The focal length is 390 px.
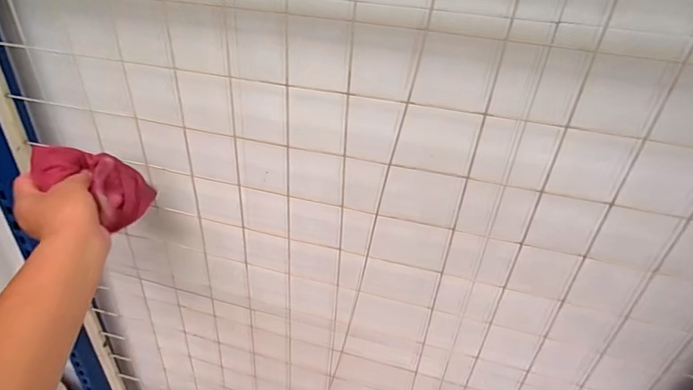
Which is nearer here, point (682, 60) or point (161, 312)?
point (682, 60)

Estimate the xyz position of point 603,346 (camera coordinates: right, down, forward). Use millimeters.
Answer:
(279, 164, 425)

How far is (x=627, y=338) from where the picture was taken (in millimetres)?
406

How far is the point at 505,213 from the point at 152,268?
0.477m

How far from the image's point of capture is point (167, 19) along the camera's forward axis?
360mm

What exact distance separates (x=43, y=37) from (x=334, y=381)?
21.66 inches

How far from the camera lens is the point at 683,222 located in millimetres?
331

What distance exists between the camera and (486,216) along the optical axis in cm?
43.7

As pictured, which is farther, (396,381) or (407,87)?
(396,381)

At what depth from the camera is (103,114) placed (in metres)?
0.444

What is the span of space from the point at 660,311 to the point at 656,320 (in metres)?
0.012

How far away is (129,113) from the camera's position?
0.429 meters

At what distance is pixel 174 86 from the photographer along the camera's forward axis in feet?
1.290

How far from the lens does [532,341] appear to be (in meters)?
0.442

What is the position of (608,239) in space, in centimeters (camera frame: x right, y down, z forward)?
(24.1, 4.1, 35.8)

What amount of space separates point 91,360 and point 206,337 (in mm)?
260

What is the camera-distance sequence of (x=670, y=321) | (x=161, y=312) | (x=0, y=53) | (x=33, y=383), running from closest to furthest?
(x=33, y=383) → (x=670, y=321) → (x=0, y=53) → (x=161, y=312)

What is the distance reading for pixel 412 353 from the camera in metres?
0.503

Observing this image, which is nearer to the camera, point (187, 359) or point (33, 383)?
point (33, 383)

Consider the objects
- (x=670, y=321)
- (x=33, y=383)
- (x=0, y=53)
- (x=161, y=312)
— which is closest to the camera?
(x=33, y=383)

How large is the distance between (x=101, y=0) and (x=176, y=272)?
1.136 feet

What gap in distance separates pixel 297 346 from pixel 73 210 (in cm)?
33.5

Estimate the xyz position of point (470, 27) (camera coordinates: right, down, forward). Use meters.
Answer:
(0.096, -0.129, 0.300)
